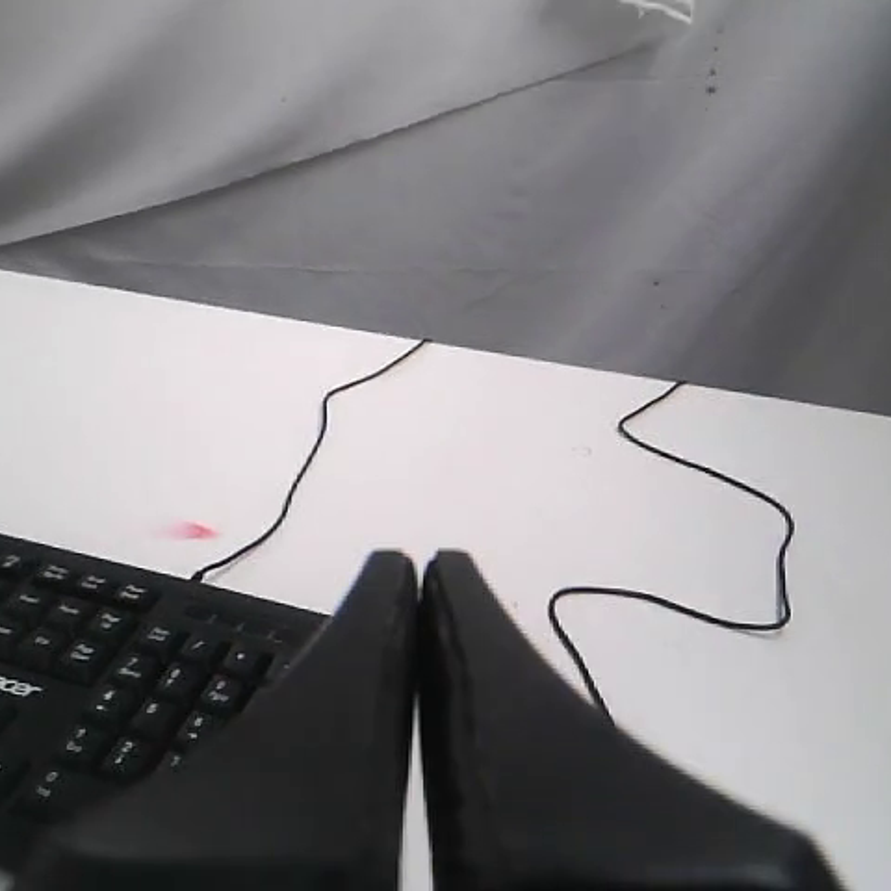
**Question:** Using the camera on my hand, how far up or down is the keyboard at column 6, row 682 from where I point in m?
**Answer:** down 0.156 metres

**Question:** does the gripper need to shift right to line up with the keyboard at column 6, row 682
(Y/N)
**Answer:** N

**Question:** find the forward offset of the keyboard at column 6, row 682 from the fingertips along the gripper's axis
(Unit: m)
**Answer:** approximately 0.207 metres

